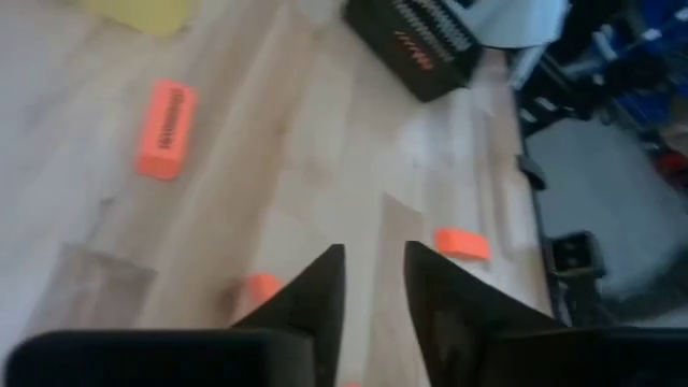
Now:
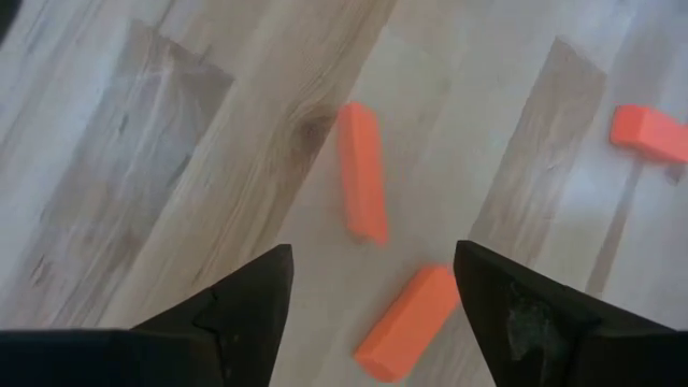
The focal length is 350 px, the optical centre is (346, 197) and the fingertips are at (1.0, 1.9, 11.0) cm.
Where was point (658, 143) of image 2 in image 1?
[466, 249]
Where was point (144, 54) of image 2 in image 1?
[75, 268]
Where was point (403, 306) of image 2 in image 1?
out of view
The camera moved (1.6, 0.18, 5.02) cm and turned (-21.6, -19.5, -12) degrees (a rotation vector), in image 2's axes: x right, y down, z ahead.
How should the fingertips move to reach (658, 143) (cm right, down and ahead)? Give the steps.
In image 1: (466, 249)
Lens distortion: small, but the parallax is too slight for a reliable depth
Depth ≈ 20.4 cm
Right of the camera ≈ 18.5 cm
Down from the camera ≈ -3.2 cm
From the fingertips = (right, down, depth) - fingertips = (18.5, -3.2, 20.4) - (1.0, 1.9, 11.0) = (17.5, -5.1, 9.4) cm
Between the fingers? no
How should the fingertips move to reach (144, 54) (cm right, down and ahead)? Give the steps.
In image 1: (75, 268)
Lens distortion: small
Without the rotation = (75, 268) rotated by (21.6, 19.5, 12) degrees = (233, 95)
Disparity in x = 233 - 144 = 89 px
Pixels from centre = 233 - 346 = -113 px
Depth = (focal length × move right - pixels from centre × move ahead) / disparity = (350 × 1.6 - (-113) × 5.02) / 89 = (560 - (-567.26)) / 89 = 1127.26 / 89 = 12.7 cm
Right of the camera = (x - centre x) × depth / focal length = (144 - 346) × 12.7 / 350 = -7.3 cm
Down from the camera = (y - centre y) × depth / focal length = (54 - 197) × 12.7 / 350 = -5.2 cm
From the fingertips = (right, down, depth) - fingertips = (-7.3, -5.2, 12.7) - (1.0, 1.9, 11.0) = (-8.3, -7.1, 1.7) cm
Between the fingers? no
